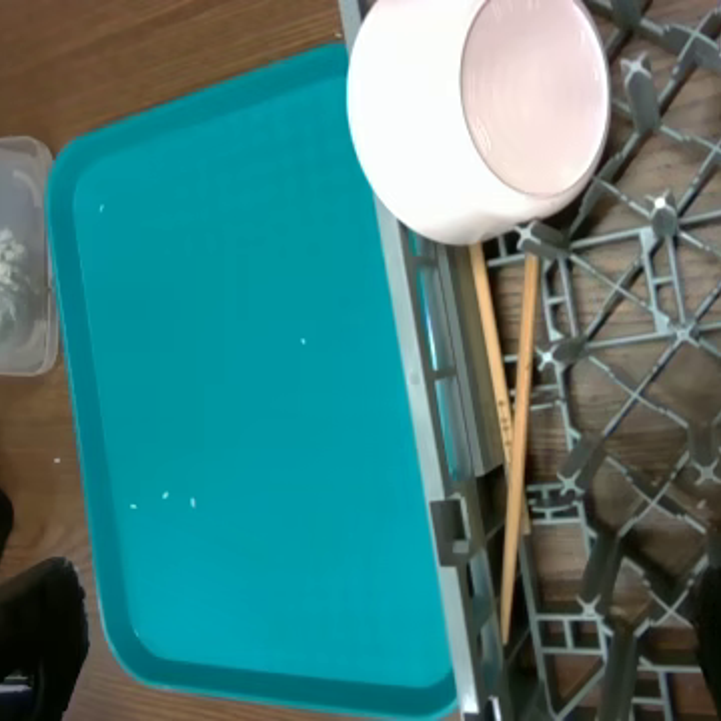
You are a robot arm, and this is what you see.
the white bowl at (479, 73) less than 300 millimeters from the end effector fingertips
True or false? true
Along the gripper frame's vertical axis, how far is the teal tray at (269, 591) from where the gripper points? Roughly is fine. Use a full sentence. The up/down offset of the teal tray at (269, 591) from the tool axis, in the gripper's own frame, is 26 centimeters down.
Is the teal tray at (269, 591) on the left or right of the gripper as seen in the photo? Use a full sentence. Relative to the end effector, the teal tray at (269, 591) falls on the left.
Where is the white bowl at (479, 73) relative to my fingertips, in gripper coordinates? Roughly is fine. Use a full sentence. The hand-frame displacement from the fingertips to the white bowl at (479, 73) is 3 centimeters right, 7 centimeters up and 19 centimeters forward.
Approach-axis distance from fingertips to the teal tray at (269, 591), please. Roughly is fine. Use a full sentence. The approach-axis offset between the TCP and the teal tray at (269, 591) is 27 centimeters.
